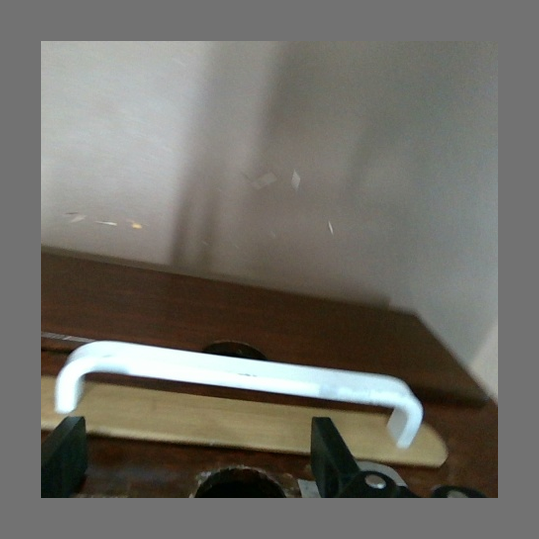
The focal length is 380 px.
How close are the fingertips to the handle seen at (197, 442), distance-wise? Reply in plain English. Roughly 0.6 cm.
